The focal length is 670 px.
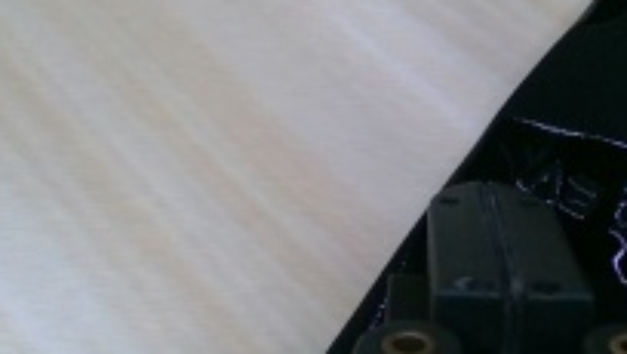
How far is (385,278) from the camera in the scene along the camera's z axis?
0.378 feet

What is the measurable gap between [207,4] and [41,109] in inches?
1.51

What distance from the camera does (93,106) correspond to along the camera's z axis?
0.138 metres

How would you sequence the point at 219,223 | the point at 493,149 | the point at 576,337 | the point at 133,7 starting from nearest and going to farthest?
1. the point at 576,337
2. the point at 493,149
3. the point at 219,223
4. the point at 133,7

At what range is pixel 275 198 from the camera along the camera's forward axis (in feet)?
0.412

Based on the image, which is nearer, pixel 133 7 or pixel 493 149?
pixel 493 149

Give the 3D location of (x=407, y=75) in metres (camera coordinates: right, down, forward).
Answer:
(0.019, -0.020, 0.131)

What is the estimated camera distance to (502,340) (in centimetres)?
7.0

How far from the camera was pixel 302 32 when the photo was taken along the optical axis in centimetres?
13.8

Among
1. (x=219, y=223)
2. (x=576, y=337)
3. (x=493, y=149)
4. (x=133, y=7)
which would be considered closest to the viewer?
(x=576, y=337)

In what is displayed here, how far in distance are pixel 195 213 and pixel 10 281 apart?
1.34 inches

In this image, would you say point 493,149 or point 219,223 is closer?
point 493,149

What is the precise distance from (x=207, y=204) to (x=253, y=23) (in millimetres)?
40

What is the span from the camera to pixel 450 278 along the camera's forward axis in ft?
0.242

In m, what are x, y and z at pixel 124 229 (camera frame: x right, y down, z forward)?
(-0.034, 0.010, 0.128)

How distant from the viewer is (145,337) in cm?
12.0

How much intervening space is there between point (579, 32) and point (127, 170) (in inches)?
3.43

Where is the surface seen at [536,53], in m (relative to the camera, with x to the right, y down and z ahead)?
(0.044, -0.025, 0.128)

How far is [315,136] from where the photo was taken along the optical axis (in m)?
0.129

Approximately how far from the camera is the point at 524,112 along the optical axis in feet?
0.341

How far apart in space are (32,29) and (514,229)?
4.38 inches

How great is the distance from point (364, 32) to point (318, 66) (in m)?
0.012

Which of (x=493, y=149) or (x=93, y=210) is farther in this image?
(x=93, y=210)
